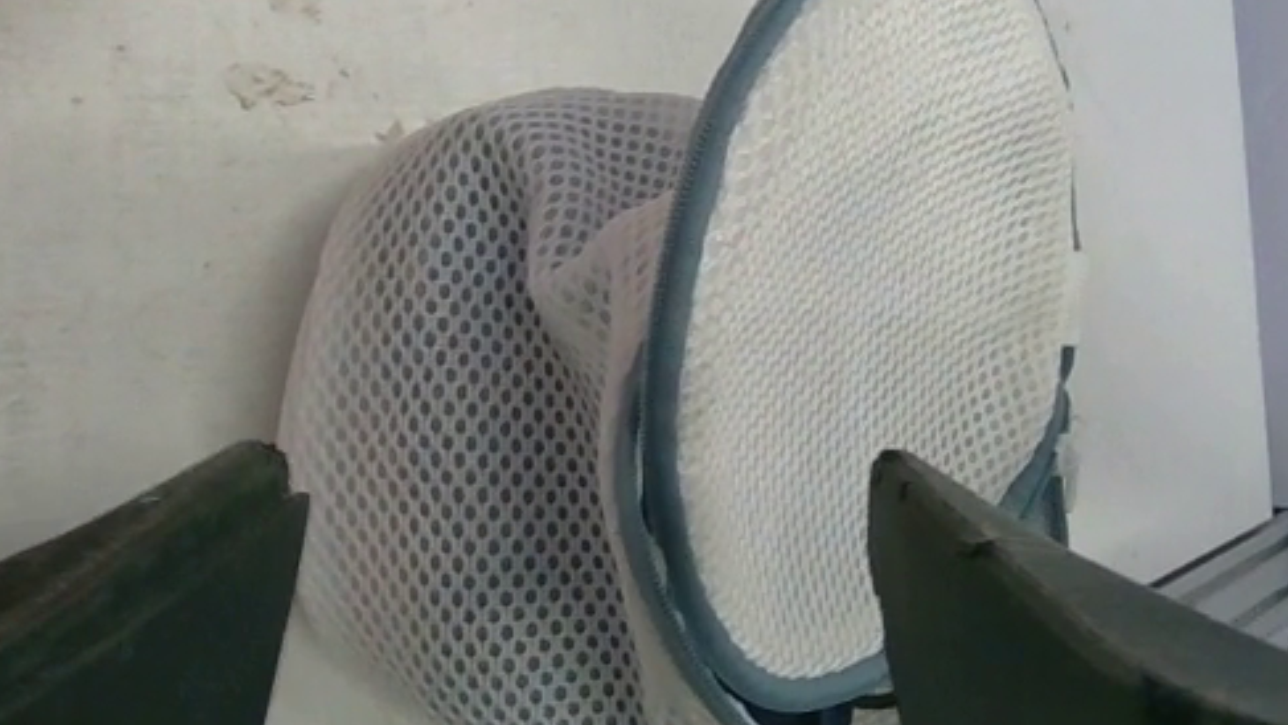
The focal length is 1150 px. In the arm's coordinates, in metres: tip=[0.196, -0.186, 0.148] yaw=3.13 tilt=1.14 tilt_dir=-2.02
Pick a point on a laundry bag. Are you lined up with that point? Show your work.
Laundry bag: at (673, 297)
Spot straight below the gripper: (157, 451)
Gap right in the image ≈ 0.023 m
Gap up in the image ≈ 0.025 m
Image right, in the arm's axes = (cos(yaw), sin(yaw)) = (cos(3.13), sin(3.13)) = (-1.000, 0.012)
Image up, in the arm's axes = (-sin(yaw), cos(yaw)) = (-0.012, -1.000)
Move = gap right × image right + gap up × image up = 0.023 × (-1.000, 0.012) + 0.025 × (-0.012, -1.000) = (-0.023, -0.025) m
Goal = tip + move = (0.196, -0.186) + (-0.023, -0.025) = (0.173, -0.211) m
Distance to move = √((-0.023)² + (-0.025)²) = 0.034 m
Lined up (within 0.02 m)? 0.034 ≥ 0.02, so no
